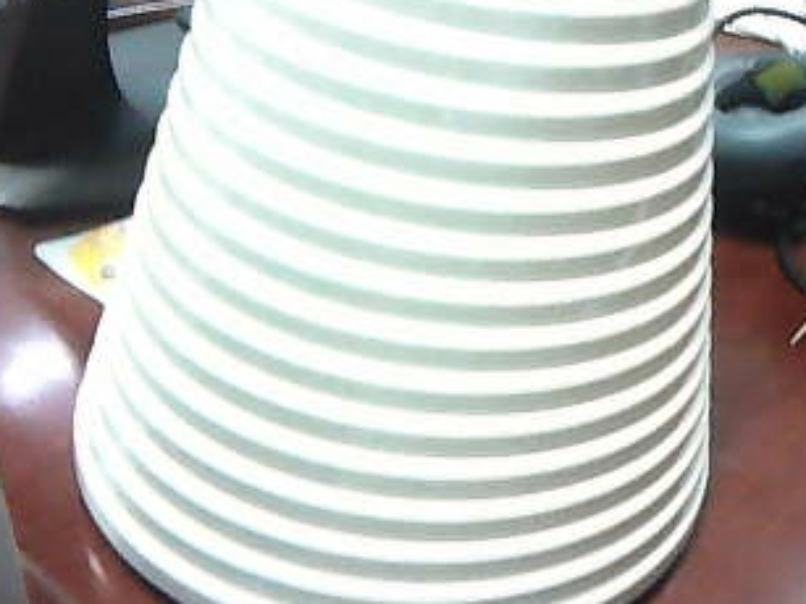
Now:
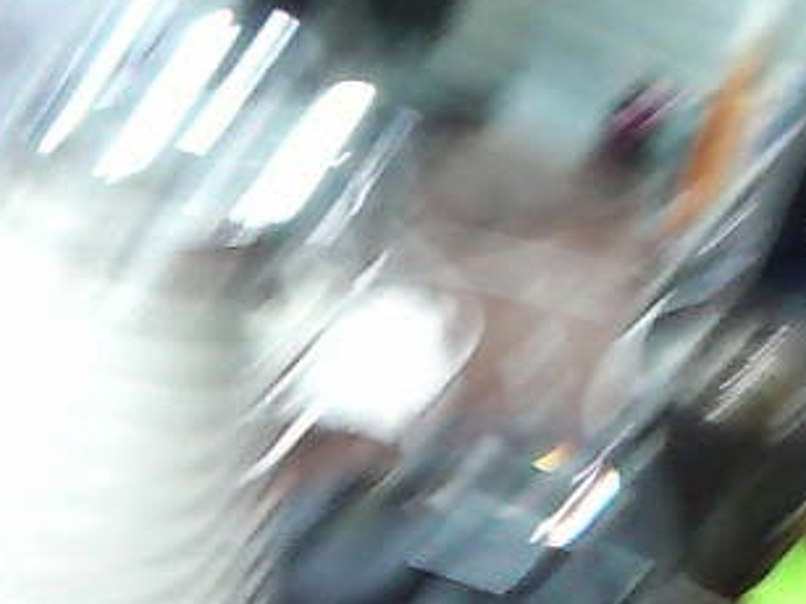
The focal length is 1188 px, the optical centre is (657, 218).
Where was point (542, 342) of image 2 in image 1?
out of view
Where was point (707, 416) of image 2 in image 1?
out of view
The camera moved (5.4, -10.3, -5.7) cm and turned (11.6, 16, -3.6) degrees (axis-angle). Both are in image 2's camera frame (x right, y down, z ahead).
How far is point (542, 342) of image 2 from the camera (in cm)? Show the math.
In image 1: out of view, so can't triangulate
Depth by eye ~ 103.6 cm
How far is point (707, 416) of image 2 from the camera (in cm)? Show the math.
In image 1: out of view, so can't triangulate
Depth by eye ~ 66.1 cm
